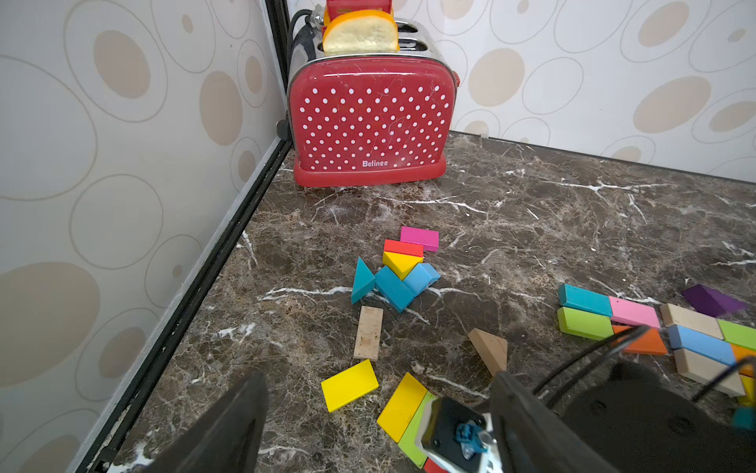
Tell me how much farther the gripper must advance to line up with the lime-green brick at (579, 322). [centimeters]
20 centimeters
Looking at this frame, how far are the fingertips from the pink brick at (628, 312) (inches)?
17 inches
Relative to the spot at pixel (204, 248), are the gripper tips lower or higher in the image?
lower
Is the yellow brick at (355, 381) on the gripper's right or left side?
left
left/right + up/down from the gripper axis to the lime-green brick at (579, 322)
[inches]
right: 11 inches, then down: 7 inches
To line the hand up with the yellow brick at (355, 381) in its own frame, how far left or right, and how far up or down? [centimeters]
left: 2 centimeters, then down: 19 centimeters
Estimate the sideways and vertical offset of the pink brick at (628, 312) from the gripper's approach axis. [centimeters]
right: 35 centimeters, then down: 16 centimeters
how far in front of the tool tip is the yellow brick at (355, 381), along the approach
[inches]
5 inches
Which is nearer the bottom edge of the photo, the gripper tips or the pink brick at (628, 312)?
the gripper tips
